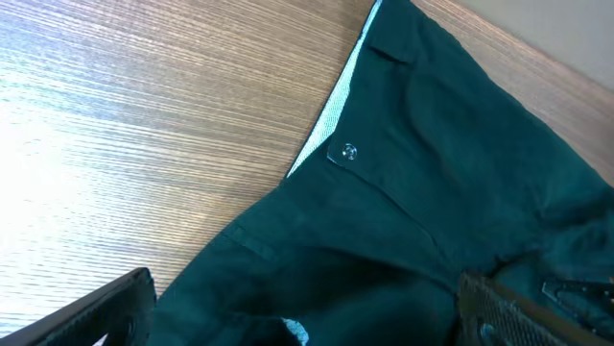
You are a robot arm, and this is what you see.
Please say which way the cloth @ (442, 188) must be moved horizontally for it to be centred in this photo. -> left
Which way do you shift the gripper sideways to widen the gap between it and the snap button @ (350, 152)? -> left
